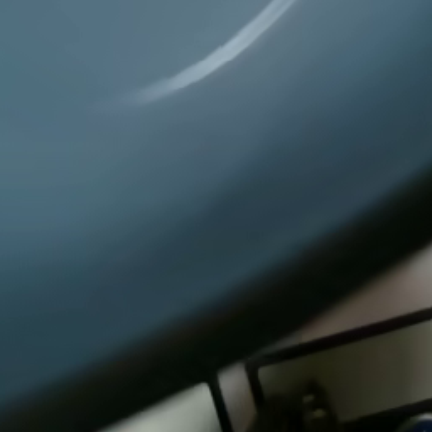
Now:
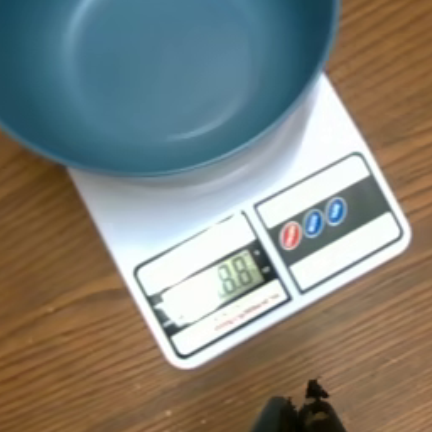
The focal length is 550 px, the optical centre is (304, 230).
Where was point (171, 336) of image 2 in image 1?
out of view
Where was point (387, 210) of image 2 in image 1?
out of view
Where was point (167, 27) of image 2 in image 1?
out of view
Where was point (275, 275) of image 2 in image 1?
out of view
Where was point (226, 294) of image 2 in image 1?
out of view
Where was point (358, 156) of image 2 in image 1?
out of view
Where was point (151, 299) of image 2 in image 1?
out of view
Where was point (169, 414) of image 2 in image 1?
out of view
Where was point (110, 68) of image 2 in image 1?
out of view
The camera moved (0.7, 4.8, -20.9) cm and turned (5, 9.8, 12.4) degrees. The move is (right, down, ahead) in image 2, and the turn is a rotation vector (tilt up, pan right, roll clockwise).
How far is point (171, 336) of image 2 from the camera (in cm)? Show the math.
In image 1: out of view, so can't triangulate
Depth by eye: about 29.1 cm
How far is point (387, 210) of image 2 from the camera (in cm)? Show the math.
In image 1: out of view, so can't triangulate
Depth by eye: about 31.0 cm
